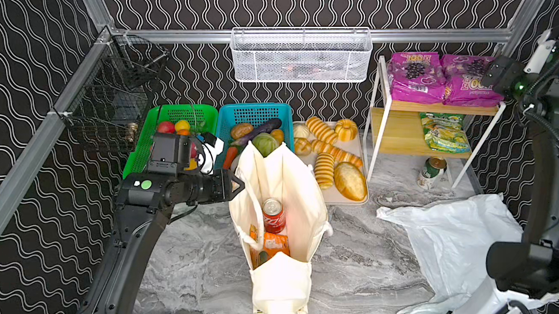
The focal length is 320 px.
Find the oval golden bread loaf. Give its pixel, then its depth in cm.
(349, 179), 102.0 cm
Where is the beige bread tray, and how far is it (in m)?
(333, 149), 1.128 m
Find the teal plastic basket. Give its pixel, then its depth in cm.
(229, 114), 117.3 cm
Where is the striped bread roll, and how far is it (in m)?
(324, 164), 1.090 m
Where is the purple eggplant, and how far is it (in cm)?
(274, 123), 117.5 cm
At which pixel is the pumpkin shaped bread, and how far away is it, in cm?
(346, 130), 117.2 cm
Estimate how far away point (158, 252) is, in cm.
92.3
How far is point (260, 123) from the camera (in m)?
1.216
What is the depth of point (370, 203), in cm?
102.7
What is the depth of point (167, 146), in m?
0.537
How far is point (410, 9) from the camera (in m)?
0.921
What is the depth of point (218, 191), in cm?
62.7
